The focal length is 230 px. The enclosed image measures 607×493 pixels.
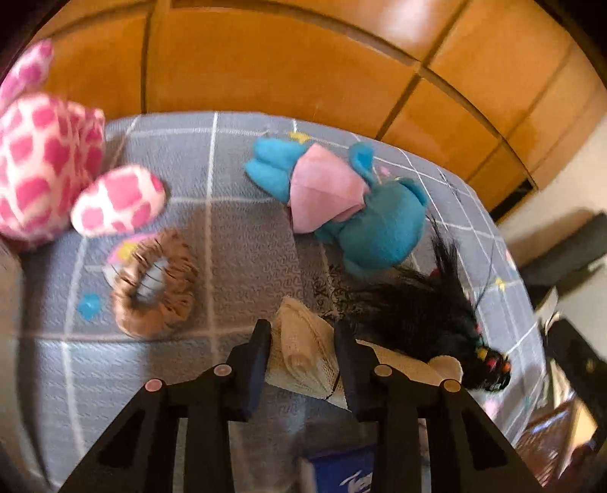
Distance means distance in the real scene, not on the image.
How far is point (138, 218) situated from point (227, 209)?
0.240 ft

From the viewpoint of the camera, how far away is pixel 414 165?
1.168 ft

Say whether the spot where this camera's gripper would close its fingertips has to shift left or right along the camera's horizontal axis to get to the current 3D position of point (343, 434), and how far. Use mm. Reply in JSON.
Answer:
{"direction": "right", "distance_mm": 29}

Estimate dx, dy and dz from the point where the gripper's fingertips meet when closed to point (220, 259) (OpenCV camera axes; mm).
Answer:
(-56, -38, 27)

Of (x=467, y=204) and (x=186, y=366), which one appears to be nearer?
(x=186, y=366)

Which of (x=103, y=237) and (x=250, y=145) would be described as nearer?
(x=103, y=237)

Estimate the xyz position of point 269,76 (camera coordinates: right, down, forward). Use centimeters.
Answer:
(-4.1, -24.7, 23.1)

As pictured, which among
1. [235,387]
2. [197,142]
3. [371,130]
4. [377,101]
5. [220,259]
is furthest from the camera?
[371,130]

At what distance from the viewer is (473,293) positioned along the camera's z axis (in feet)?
0.803

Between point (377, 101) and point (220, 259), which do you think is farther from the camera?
point (377, 101)

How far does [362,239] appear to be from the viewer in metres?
0.160

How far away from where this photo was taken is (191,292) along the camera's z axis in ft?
0.449

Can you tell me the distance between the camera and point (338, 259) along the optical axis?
192 millimetres

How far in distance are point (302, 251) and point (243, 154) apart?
12.4 centimetres

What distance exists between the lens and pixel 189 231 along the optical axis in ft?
0.522

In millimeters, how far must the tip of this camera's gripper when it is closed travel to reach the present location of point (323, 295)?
46

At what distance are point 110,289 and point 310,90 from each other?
33.3 cm

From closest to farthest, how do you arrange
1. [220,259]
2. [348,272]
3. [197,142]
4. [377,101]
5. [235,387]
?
1. [235,387]
2. [220,259]
3. [348,272]
4. [197,142]
5. [377,101]

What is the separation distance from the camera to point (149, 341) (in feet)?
0.374

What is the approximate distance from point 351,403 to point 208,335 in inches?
3.79

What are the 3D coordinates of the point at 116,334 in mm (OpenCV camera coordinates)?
(-115, 44, 107)

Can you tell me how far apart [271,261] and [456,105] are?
1.508 feet

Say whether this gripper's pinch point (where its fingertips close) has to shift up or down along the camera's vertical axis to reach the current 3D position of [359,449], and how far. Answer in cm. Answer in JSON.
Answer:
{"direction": "down", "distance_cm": 9.1}

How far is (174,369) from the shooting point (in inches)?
4.43

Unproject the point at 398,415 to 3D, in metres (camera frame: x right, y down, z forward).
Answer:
(0.029, 0.045, 0.054)

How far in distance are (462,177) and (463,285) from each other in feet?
1.453

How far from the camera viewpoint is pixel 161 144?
0.189 metres
